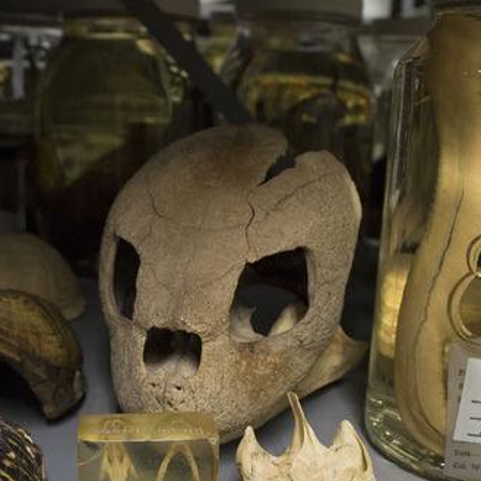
(1) From the camera, how far is the large animal skull at (217, 275)? Give it in millimeters. Reply in plain English.
Solution: From the lens, the large animal skull at (217, 275) is about 658 millimeters away.
(2) Given the surface at (60, 430) and the surface at (190, 448), return the one farther from the camera. Reply in plain English.
Solution: Between the surface at (60, 430) and the surface at (190, 448), the object deeper in the scene is the surface at (60, 430).
(3) Along the viewing direction, how far away is the surface at (398, 430)? Give it in millimeters. Reply in plain English.
Solution: From the viewpoint of this photo, the surface at (398, 430) is 706 millimeters away.
(4) Next, the distance between the surface at (161, 436) and the large animal skull at (217, 275). Give it in millimeters. Reply in plain English.
Solution: The Euclidean distance from the surface at (161, 436) to the large animal skull at (217, 275) measures 99 millimeters.
(5) Let me know the depth of the surface at (161, 436). Give it in millimeters. Reply in plain English.
Solution: The distance from the camera to the surface at (161, 436) is 602 millimeters.
